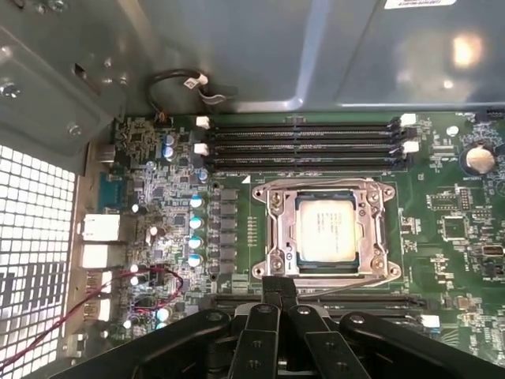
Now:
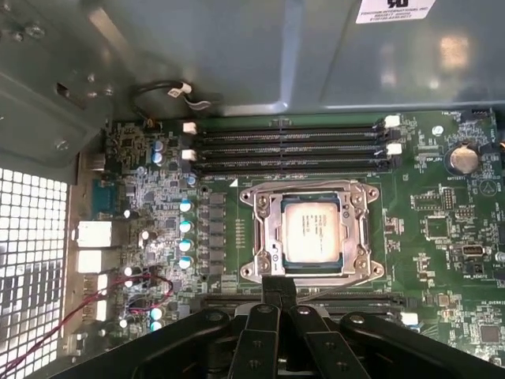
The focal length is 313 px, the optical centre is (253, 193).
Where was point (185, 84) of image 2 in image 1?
[201, 74]
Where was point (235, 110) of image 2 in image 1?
[249, 107]
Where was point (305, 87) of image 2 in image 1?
[323, 81]
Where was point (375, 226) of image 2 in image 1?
[391, 225]
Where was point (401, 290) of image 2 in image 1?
[419, 292]
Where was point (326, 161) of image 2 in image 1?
[340, 159]
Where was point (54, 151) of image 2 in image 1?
[66, 135]
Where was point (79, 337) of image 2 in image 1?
[80, 337]
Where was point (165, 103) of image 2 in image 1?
[178, 96]
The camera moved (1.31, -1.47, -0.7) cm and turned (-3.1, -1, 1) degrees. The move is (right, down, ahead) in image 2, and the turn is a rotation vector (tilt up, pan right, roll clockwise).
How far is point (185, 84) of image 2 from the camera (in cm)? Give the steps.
In image 1: (201, 74)
Lens distortion: small
Without the rotation = (201, 74) rotated by (3.1, 1, -1) degrees = (203, 55)
Disparity in y = 55 - 84 = -29 px
Pixels from centre = 55 - 193 = -138 px
Depth = (focal length · move down - pixels from centre · move ahead) / disparity = (313 · (-1.47) - (-138) · (-0.7)) / (-29) = (-460.11 - 96.6) / (-29) = -556.71 / (-29) = 19.2 cm
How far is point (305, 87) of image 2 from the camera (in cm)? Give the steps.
In image 1: (323, 81)
Lens distortion: small
Without the rotation = (323, 81) rotated by (3.1, 1, -1) degrees = (328, 60)
Disparity in y = 60 - 87 = -27 px
Pixels from centre = 60 - 193 = -133 px
Depth = (focal length · move down - pixels from centre · move ahead) / disparity = (313 · (-1.47) - (-133) · (-0.7)) / (-27) = (-460.11 - 93.1) / (-27) = -553.21 / (-27) = 20.5 cm
